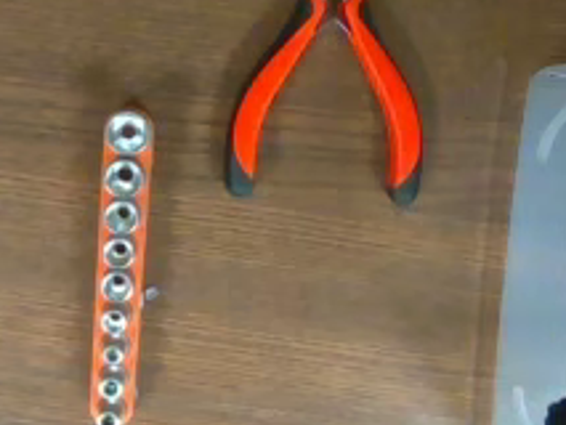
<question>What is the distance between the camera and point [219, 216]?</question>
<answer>~0.332 m.</answer>
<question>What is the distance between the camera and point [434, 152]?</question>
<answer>~0.337 m.</answer>
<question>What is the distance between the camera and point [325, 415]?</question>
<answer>~0.350 m.</answer>
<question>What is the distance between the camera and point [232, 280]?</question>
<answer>~0.337 m.</answer>
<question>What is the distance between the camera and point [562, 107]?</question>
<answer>~0.334 m.</answer>
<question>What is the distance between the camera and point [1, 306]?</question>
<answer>~0.329 m.</answer>
